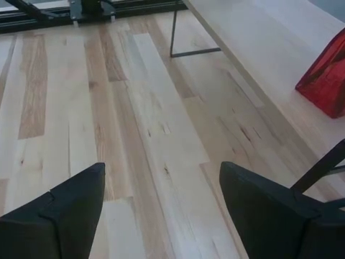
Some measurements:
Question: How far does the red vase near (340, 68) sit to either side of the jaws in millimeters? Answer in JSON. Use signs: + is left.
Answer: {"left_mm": -171}

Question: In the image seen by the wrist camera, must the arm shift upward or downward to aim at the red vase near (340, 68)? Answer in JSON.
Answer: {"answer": "up"}

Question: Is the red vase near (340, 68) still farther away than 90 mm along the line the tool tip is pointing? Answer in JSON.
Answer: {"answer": true}

